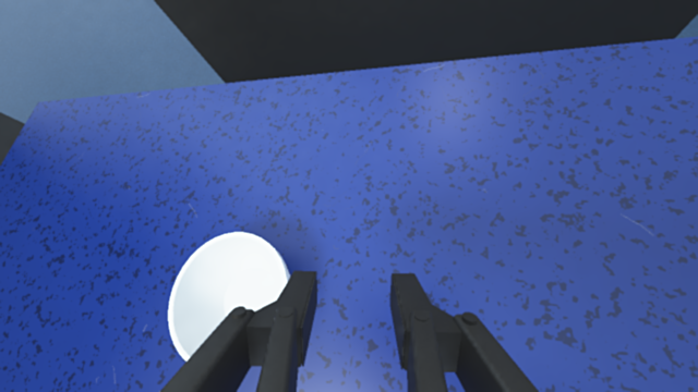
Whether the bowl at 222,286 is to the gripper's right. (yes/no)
no
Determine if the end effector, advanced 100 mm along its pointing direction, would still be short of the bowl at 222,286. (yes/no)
no
